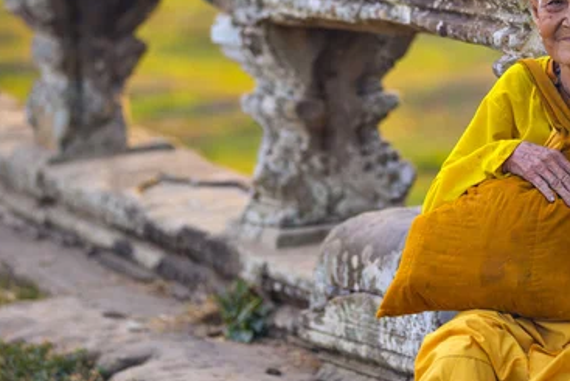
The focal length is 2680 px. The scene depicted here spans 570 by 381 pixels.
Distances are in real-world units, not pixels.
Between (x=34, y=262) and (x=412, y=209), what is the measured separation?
4.37 m

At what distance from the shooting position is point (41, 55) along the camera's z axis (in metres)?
13.6

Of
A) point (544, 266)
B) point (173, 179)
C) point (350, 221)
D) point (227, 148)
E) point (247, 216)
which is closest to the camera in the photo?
point (544, 266)

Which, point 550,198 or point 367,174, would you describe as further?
point 367,174

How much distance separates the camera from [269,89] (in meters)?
10.6

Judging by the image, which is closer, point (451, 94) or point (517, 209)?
point (517, 209)

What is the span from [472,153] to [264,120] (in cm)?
395

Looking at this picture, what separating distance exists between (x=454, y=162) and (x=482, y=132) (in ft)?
0.39

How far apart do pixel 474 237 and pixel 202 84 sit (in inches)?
670

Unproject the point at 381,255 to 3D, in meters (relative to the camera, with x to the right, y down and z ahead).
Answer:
(0.30, 0.20, 8.21)

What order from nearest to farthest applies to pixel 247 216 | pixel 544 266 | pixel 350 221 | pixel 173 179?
pixel 544 266 → pixel 350 221 → pixel 247 216 → pixel 173 179

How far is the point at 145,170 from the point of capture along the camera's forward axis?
1325 centimetres

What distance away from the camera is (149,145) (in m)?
14.0

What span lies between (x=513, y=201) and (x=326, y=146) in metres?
4.30

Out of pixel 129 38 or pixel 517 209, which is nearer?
pixel 517 209

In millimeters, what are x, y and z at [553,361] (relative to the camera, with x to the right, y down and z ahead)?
(631, 401, 6284)

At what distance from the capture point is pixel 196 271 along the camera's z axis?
11273 mm

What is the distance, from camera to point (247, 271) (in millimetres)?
10400

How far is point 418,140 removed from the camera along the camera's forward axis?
2006 centimetres

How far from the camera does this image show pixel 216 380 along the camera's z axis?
8777 millimetres

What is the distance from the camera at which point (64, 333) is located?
32.9 feet

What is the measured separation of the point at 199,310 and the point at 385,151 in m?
1.03

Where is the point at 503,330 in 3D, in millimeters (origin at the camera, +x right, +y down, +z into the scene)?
(531, 339, 6494)
